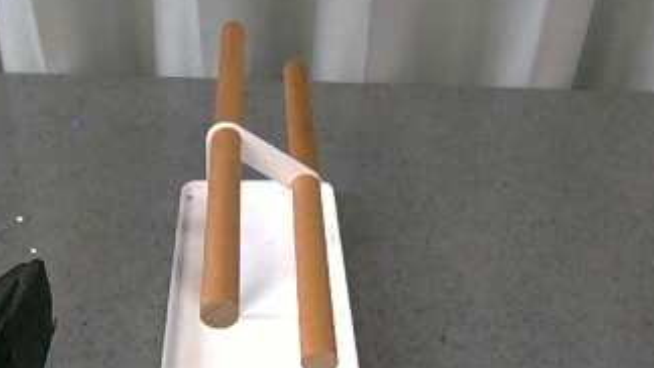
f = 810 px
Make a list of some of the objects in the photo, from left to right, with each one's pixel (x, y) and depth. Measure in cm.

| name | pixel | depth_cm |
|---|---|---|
| brown wooden rod | [221, 271] | 31.6 |
| white strap | [257, 152] | 40.6 |

